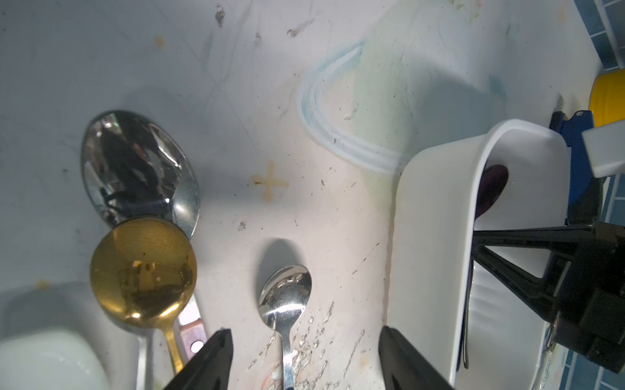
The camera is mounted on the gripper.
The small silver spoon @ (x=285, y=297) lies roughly 3.4 cm from the fingertips.
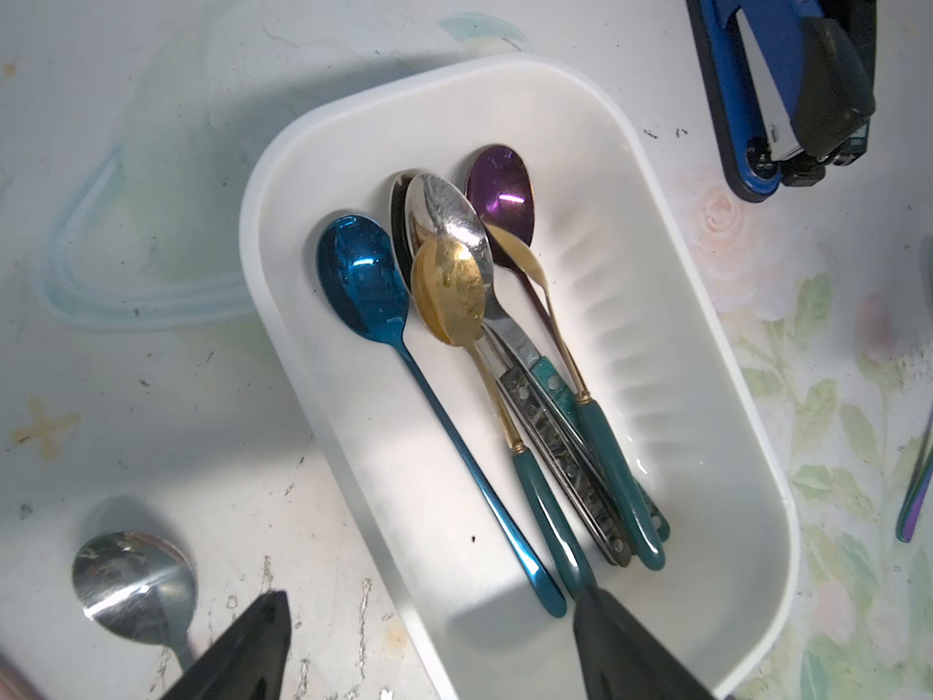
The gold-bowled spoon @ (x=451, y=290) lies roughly 11.2 cm from the fingertips.
